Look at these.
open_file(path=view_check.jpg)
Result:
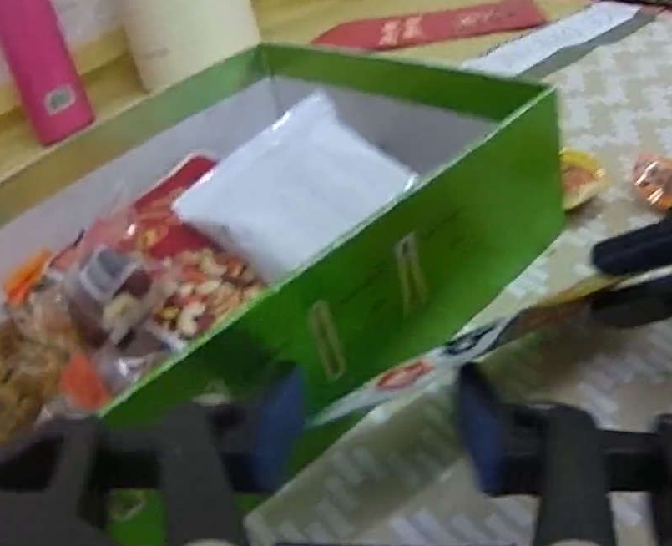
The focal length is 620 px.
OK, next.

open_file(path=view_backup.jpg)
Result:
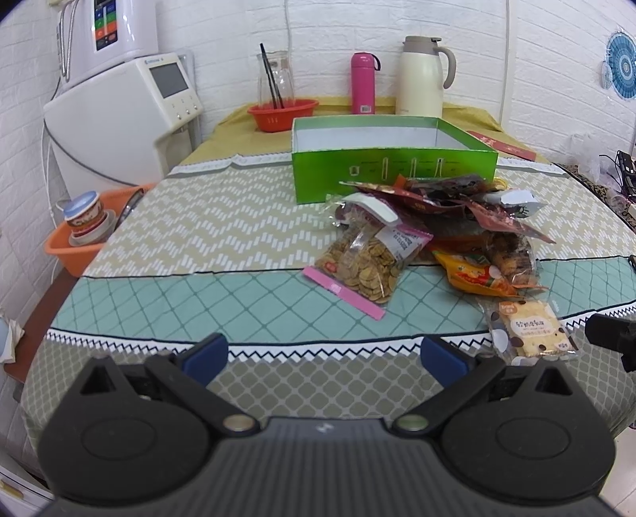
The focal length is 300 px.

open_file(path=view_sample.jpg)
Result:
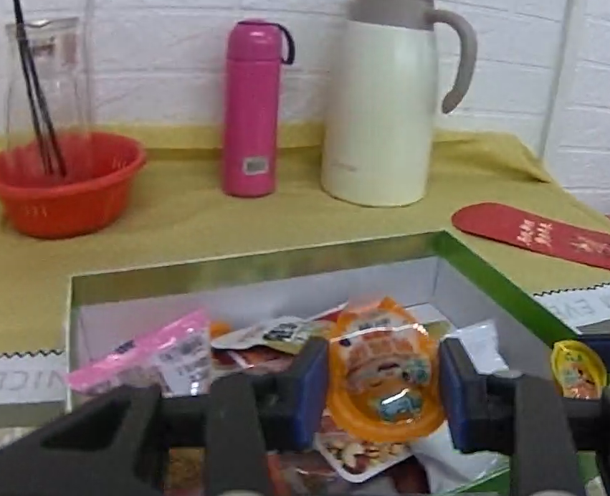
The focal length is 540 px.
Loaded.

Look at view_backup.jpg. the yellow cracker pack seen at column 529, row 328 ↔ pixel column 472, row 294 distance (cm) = 6
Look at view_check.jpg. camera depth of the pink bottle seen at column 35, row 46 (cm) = 50
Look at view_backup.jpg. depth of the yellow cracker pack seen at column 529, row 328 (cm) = 19
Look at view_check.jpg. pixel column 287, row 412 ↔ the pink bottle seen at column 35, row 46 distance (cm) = 51
